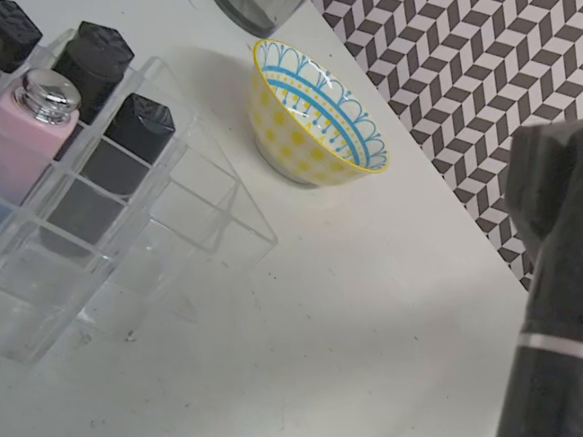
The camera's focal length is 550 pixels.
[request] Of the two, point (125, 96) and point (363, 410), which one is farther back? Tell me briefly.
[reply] Looks like point (363, 410).
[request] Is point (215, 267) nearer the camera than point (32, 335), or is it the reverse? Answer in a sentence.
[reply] That's point (32, 335).
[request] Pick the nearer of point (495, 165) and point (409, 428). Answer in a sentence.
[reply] That's point (409, 428).
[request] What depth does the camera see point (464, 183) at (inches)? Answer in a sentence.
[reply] The camera is 29.0 inches from point (464, 183).
